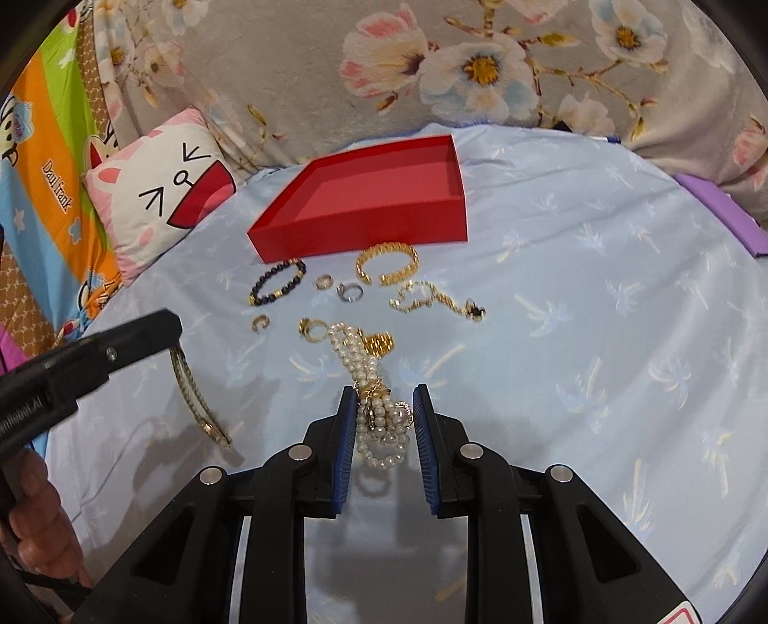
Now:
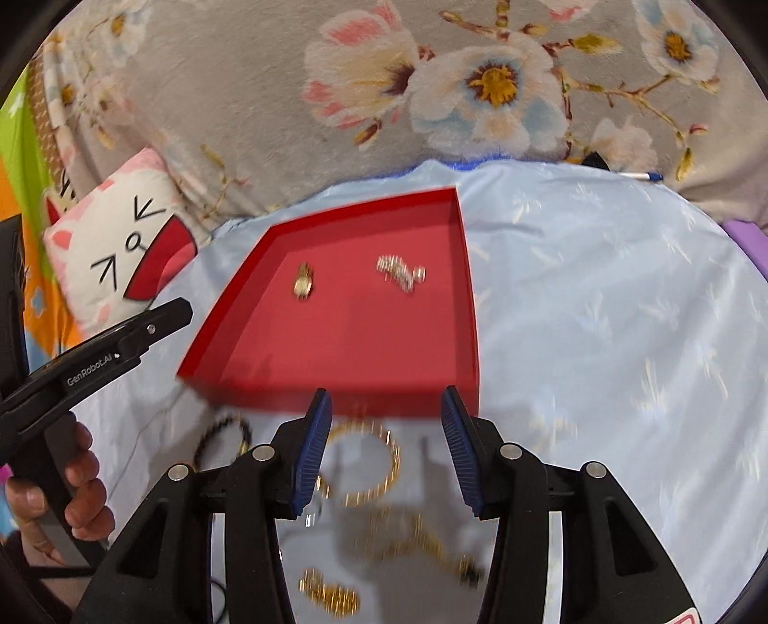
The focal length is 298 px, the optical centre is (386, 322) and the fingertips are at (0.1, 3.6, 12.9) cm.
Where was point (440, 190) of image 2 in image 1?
[440, 137]
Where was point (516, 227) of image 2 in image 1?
[494, 161]
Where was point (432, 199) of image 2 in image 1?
[434, 143]
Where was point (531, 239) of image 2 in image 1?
[505, 168]
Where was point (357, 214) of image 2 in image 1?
[378, 153]
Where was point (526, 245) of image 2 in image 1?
[501, 171]
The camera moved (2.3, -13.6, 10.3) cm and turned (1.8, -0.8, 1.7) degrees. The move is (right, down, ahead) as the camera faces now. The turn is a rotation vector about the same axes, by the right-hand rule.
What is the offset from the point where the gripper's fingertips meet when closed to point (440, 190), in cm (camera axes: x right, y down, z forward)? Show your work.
Same point in image 1: (440, 137)
Lens distortion: too large to triangulate
Depth ≈ 30.0 cm
Right of the camera ≈ 6.0 cm
Down from the camera ≈ -14.5 cm
From the fingertips = (right, down, depth) - fingertips = (6.0, -14.5, 30.0) - (0.1, 3.6, 12.9) = (5.9, -18.1, 17.1) cm
Between the fingers? no
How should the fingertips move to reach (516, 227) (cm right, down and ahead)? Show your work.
Same point in image 1: (494, 161)
Lens distortion: too large to triangulate
Depth ≈ 28.8 cm
Right of the camera ≈ 14.1 cm
Down from the camera ≈ -10.3 cm
From the fingertips = (right, down, depth) - fingertips = (14.1, -10.3, 28.8) - (0.1, 3.6, 12.9) = (14.0, -13.9, 15.9) cm
Between the fingers? no
